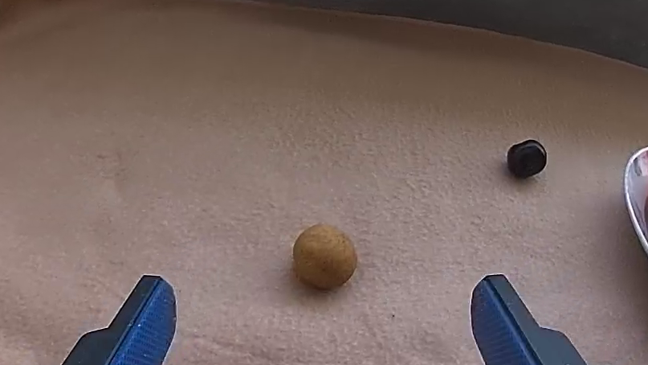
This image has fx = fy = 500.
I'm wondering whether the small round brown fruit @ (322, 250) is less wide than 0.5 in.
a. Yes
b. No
b. No
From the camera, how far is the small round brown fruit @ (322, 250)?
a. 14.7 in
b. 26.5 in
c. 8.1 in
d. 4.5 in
c. 8.1 in
